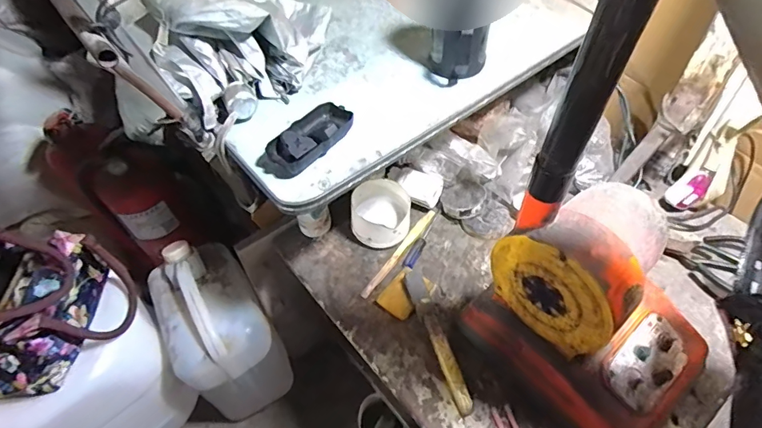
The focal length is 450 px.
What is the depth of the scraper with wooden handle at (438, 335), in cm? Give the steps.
Edge pixels: (409, 271), (468, 415)
Actual span ≈ 20.1 cm
Apparent span = √((468 - 409)² + (415 - 271)²) = 156 px
Depth = focal length × actual span / apparent span = 450 × 20.1 / 156 = 58.0 cm
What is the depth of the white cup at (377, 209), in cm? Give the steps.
Edge pixels: (380, 178), (380, 249)
Actual span ≈ 10.6 cm
Apparent span = 249 - 178 = 71 px
Depth = focal length × actual span / apparent span = 450 × 10.6 / 71 = 67.2 cm
